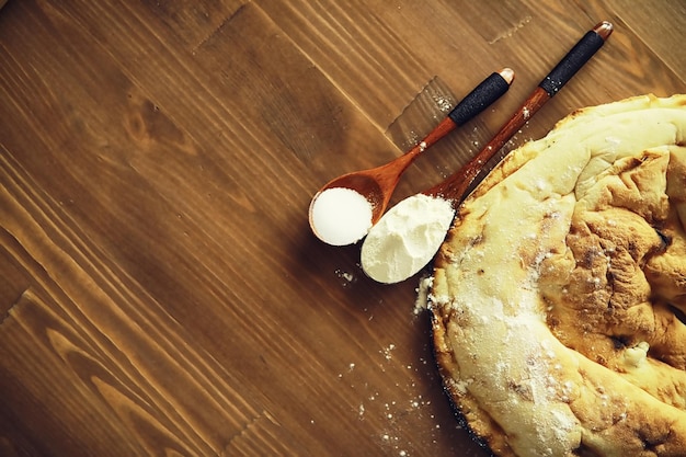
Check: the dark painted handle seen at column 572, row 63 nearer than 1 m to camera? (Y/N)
Y
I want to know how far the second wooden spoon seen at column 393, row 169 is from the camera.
About 0.564 m
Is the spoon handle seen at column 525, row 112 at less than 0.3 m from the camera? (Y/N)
N
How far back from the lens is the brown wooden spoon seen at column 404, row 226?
About 0.547 m
